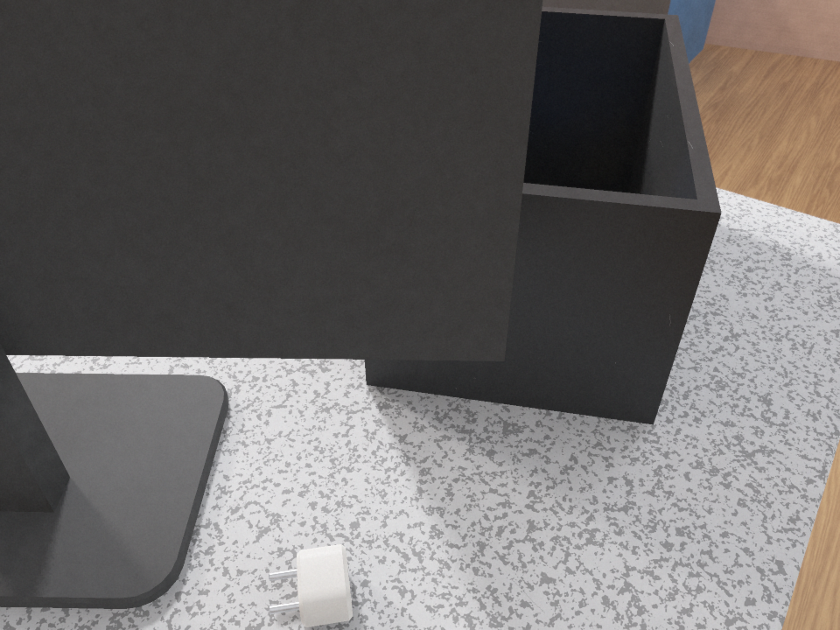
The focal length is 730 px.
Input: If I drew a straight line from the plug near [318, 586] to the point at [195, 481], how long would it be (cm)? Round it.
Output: 12cm
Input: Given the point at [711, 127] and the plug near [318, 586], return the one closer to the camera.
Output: The plug near [318, 586]
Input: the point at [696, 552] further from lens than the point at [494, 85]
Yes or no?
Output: Yes
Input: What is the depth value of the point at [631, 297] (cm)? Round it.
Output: 43cm
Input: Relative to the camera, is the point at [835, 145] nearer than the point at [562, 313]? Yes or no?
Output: No
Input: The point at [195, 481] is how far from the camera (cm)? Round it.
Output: 45cm
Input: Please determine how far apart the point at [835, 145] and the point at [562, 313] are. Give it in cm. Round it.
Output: 237cm
